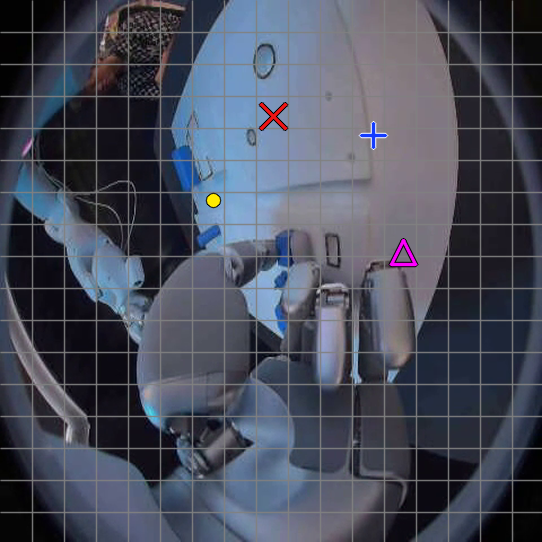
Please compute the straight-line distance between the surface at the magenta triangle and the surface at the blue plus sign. 2.3 in
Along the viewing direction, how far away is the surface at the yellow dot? 8.6 in
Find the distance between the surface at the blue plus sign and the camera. 2.4 in
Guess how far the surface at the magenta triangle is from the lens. 3.0 in
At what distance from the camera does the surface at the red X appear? 3.5 in
